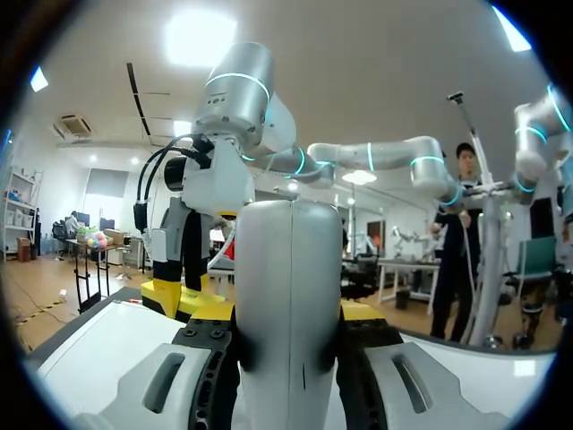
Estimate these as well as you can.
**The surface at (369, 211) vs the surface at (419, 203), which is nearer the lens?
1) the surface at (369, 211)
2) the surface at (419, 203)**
2

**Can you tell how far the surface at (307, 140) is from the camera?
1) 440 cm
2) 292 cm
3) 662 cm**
2

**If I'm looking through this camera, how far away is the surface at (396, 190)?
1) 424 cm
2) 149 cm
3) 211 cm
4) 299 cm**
1

